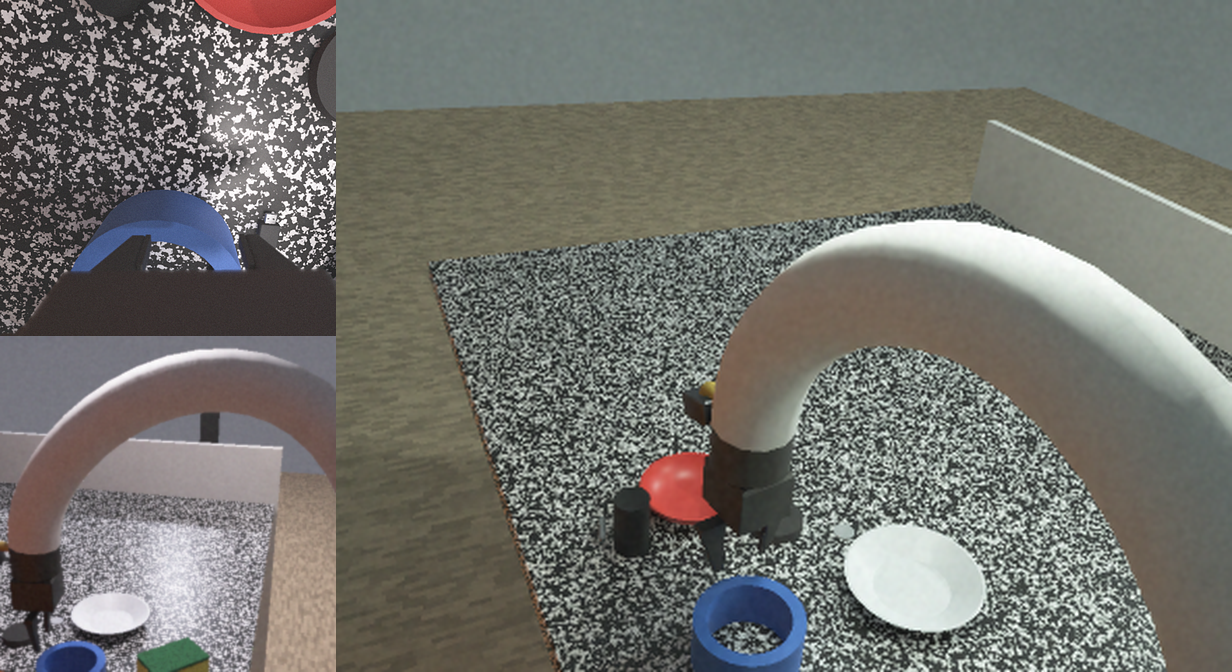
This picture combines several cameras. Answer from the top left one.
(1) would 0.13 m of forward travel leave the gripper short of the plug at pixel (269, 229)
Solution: No.
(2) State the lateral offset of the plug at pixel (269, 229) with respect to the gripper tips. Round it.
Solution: Right by 5 cm.
